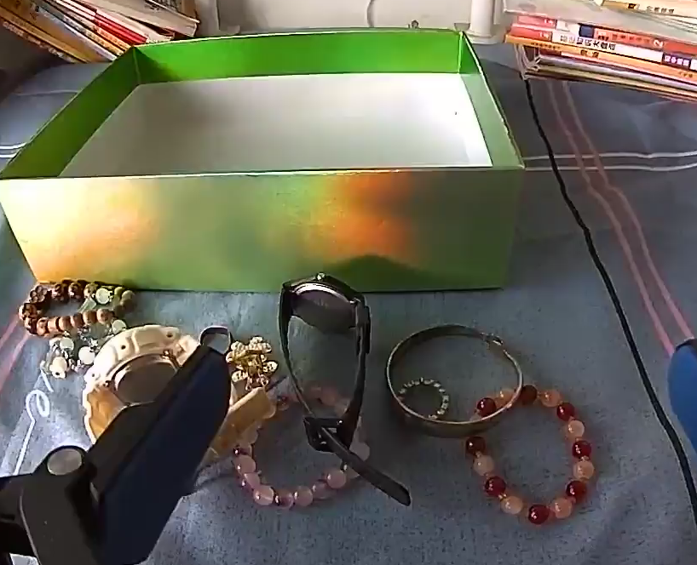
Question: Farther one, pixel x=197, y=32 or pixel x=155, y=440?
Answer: Pixel x=197, y=32, it's more distant.

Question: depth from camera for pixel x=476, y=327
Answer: 0.246 m or so.

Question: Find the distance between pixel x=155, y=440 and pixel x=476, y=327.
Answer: The distance is about 0.191 m.

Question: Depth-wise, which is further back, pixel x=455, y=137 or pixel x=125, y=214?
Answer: Pixel x=455, y=137 is deeper.

